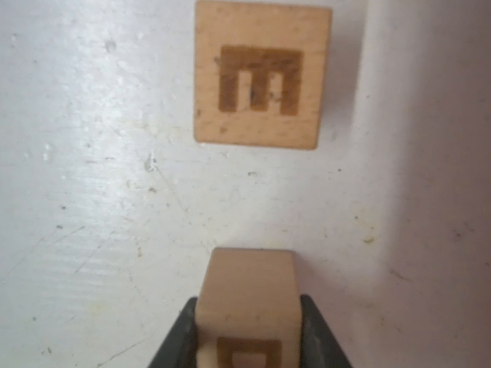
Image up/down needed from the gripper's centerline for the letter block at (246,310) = up
